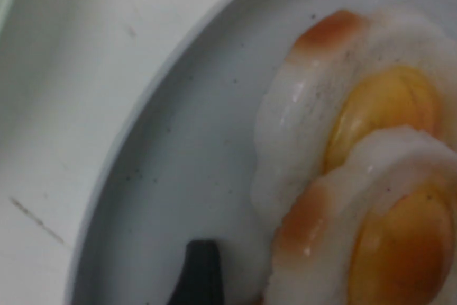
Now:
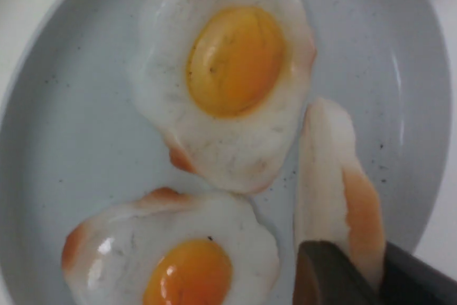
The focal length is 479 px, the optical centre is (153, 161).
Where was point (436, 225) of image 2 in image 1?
out of view
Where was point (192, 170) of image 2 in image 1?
hidden
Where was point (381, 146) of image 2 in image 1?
out of view
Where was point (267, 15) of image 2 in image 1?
[414, 71]
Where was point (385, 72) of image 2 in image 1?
out of view
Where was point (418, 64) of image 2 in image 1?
out of view
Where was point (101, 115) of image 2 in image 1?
[192, 226]
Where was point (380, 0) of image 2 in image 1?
out of view
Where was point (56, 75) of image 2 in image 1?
[133, 184]
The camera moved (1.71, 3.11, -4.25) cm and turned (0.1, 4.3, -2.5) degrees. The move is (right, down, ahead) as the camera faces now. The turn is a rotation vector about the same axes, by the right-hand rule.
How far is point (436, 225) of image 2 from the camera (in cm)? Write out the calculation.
Same point in image 1: out of view, so can't triangulate
Depth ≈ 25.0 cm
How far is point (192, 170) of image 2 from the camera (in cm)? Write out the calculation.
Same point in image 1: hidden, so can't triangulate
Depth ≈ 17.3 cm
